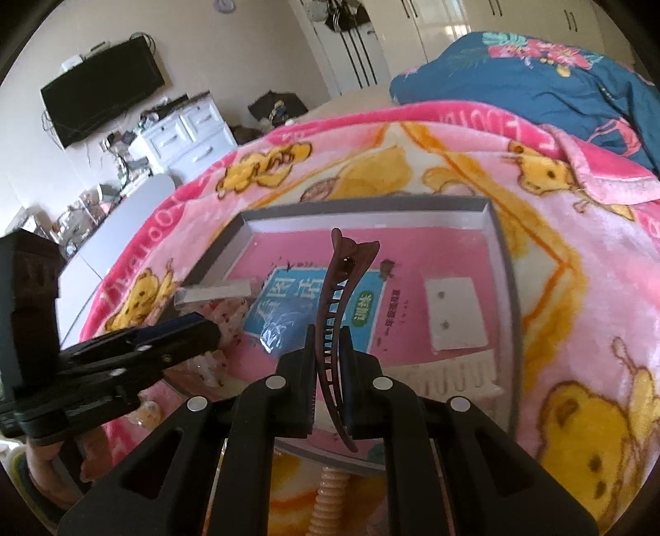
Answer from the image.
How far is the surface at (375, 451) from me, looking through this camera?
126 millimeters

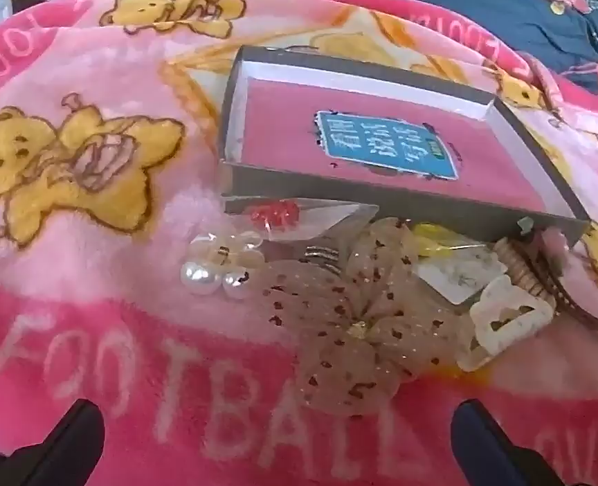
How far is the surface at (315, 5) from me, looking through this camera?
630 millimeters

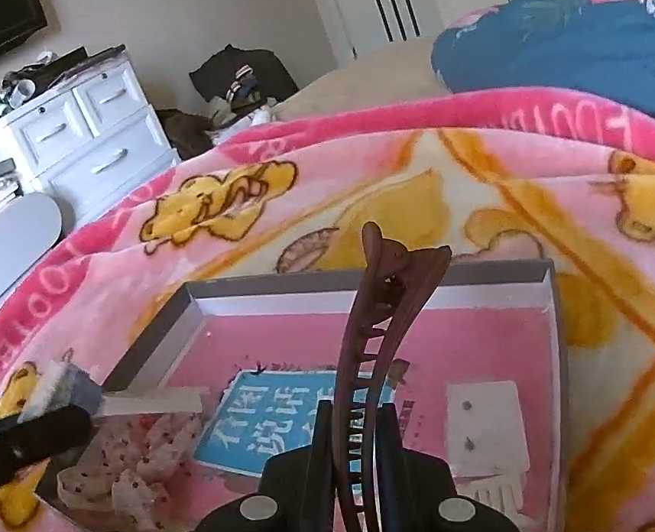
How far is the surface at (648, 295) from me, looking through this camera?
262 millimeters

